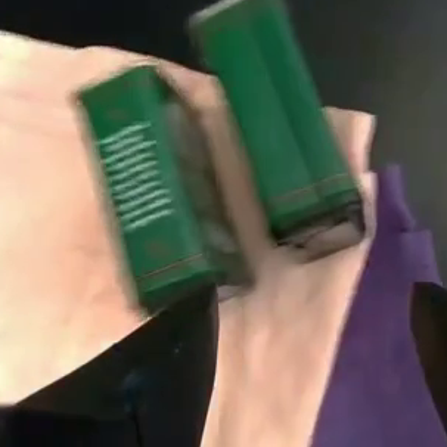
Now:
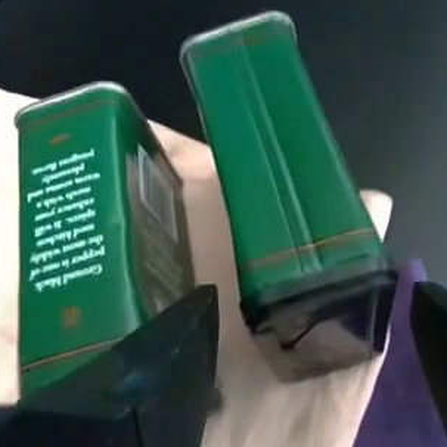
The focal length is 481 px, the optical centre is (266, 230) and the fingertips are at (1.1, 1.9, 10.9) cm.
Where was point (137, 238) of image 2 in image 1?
[188, 183]
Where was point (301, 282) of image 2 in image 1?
[306, 211]
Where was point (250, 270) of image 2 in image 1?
[270, 205]
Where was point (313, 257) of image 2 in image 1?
[313, 194]
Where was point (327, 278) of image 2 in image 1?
[323, 207]
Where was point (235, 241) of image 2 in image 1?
[258, 184]
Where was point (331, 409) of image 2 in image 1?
[334, 279]
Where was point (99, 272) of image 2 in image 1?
[169, 214]
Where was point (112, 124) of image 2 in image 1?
[153, 98]
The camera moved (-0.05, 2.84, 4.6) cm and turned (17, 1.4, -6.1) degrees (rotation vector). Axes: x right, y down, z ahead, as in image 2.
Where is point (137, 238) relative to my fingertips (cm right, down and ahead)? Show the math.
Match in image 1: (188, 183)
Lens distortion: small
With the camera's turn undone = (188, 183) rotated by (-17, -1.4, 6.1) degrees = (173, 318)
Parallax in y = 318 - 238 = 80 px
Pixels from centre = 318 - 230 = 88 px
Depth = (focal length * move down - pixels from centre * move ahead) / parallax = (481 * 2.84 - 88 * 4.6) / 80 = (1366.04 - 404.8) / 80 = 961.24 / 80 = 12.0 cm
Right of the camera = (x - centre x) * depth / focal length = (137 - 266) * 12.0 / 481 = -3.2 cm
Down from the camera = (y - centre y) * depth / focal length = (238 - 230) * 12.0 / 481 = 0.2 cm
Offset = (right, down, depth) - fingertips = (-3.2, 0.2, 12.0) - (1.1, 1.9, 10.9) = (-4.3, -1.7, 1.1) cm
Between the fingers? no
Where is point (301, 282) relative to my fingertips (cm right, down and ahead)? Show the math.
Match in image 1: (306, 211)
Lens distortion: small
With the camera's turn undone = (306, 211) rotated by (-17, -1.4, 6.1) degrees = (289, 360)
Parallax in y = 360 - 282 = 78 px
Pixels from centre = 360 - 230 = 130 px
Depth = (focal length * move down - pixels from centre * move ahead) / parallax = (481 * 2.84 - 130 * 4.6) / 78 = (1366.04 - 598) / 78 = 768.04 / 78 = 9.8 cm
Right of the camera = (x - centre x) * depth / focal length = (301 - 266) * 9.8 / 481 = 0.7 cm
Down from the camera = (y - centre y) * depth / focal length = (282 - 230) * 9.8 / 481 = 1.1 cm
Offset = (right, down, depth) - fingertips = (0.7, 1.1, 9.8) - (1.1, 1.9, 10.9) = (-0.4, -0.8, -1.1) cm
Between the fingers? maybe
